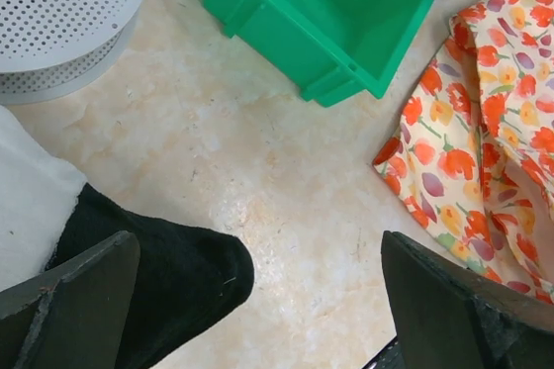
forward distance from the jaw tips along the gripper's axis to the white round perforated disc at pixel (x=8, y=13): 6.0 inches.
hand lateral shift for the white round perforated disc at pixel (x=8, y=13): 5.7 inches to the left.
end effector tip to the floral cloth at pixel (x=477, y=159) distance: 15.4 inches.
